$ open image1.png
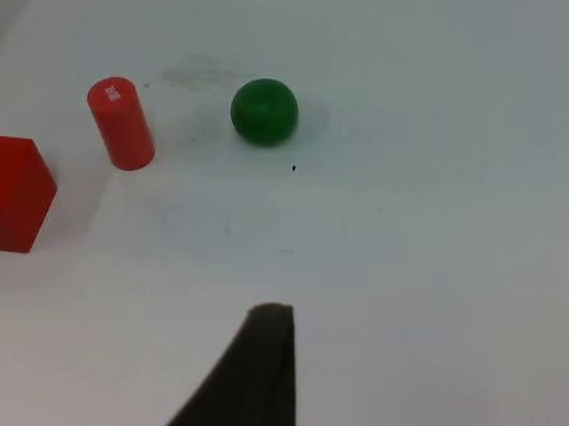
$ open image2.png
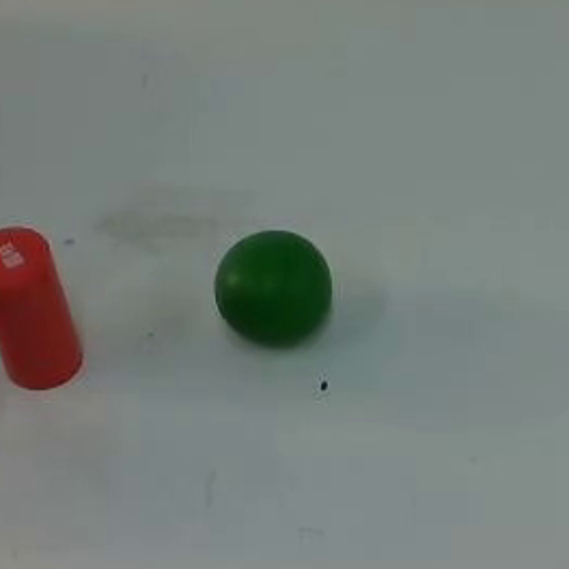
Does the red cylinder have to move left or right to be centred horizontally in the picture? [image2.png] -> right
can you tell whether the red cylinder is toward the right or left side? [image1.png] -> left
